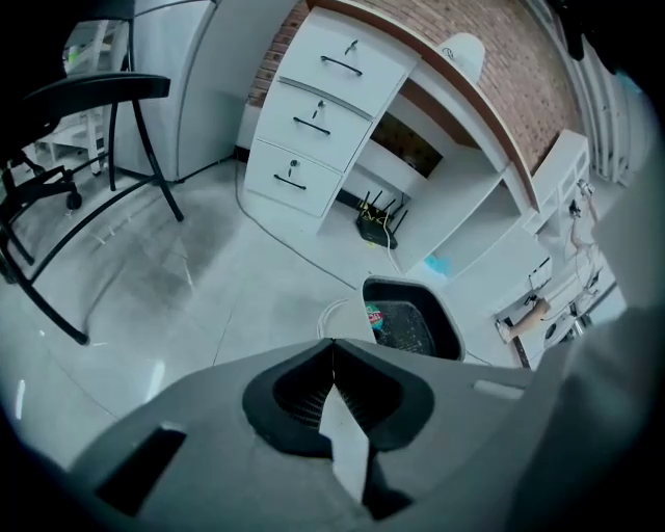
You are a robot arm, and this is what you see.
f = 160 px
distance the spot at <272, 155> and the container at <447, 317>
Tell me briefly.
Just about 651 millimeters.
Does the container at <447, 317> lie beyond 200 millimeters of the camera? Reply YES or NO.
YES
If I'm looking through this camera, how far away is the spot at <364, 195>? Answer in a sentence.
The spot at <364, 195> sits about 998 millimeters away.
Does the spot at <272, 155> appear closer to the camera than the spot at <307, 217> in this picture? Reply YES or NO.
YES
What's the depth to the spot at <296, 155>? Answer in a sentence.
The camera is 422 millimeters from the spot at <296, 155>.
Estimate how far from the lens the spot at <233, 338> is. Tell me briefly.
Close to 271 millimeters.
